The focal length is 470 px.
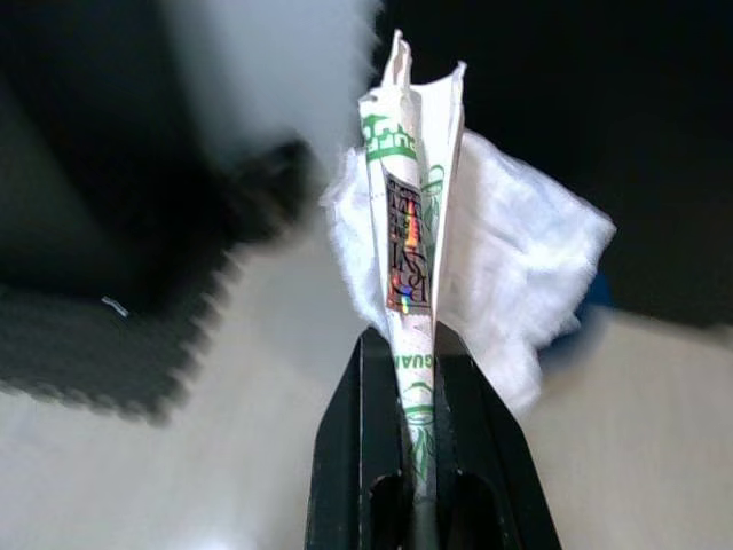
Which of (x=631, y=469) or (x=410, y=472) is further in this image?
(x=631, y=469)

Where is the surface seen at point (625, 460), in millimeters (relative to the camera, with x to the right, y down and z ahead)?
(464, 342, 826)

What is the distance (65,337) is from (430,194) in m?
0.998

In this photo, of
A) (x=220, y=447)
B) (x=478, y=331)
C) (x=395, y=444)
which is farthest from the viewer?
(x=220, y=447)

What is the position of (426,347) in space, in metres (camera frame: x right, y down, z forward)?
(0.011, 0.014, 0.084)

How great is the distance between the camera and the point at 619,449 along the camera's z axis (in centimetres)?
83.4

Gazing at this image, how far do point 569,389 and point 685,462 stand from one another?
8.79 inches

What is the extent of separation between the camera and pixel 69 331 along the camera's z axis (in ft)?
2.950

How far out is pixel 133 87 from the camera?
0.803 m

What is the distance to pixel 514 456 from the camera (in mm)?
69

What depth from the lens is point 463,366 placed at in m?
0.082

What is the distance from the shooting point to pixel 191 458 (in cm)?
80.3

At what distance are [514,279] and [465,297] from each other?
2.0cm

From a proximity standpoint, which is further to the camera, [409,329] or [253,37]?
[253,37]

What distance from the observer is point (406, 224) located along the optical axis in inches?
3.86

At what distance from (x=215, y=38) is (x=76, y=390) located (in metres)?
0.704

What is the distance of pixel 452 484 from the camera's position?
66mm

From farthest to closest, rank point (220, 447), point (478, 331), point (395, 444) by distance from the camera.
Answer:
point (220, 447), point (478, 331), point (395, 444)

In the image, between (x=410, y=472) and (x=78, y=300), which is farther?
(x=78, y=300)

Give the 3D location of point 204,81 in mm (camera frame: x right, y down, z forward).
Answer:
(-329, -378, 933)

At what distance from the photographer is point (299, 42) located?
2.736 ft

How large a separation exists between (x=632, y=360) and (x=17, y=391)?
3.896ft

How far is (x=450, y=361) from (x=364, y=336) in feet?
0.067
